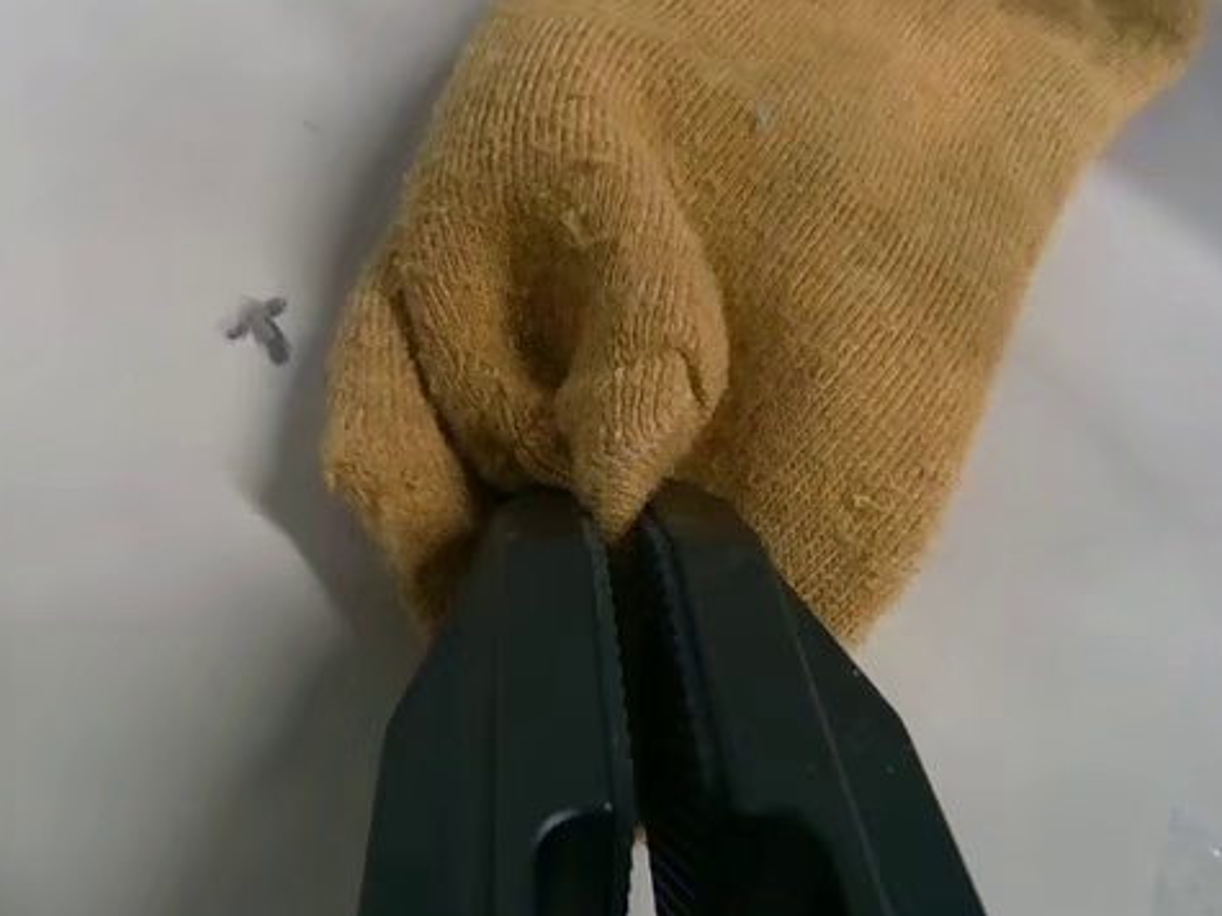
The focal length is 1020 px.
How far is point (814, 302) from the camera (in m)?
0.102
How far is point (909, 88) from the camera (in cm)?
12.6
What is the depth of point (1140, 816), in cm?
10.2
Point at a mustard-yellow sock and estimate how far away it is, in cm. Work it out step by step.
Location: (757, 147)
Opposite edges: (468, 47), (1008, 336)
Size in pixels = √((1008 − 468)² + (336 − 47)²) = 612 px
True size ≈ 6.7 cm
Depth = focal length × true size / size in pixels = 1020 × 6.7 / 612 = 11.2 cm
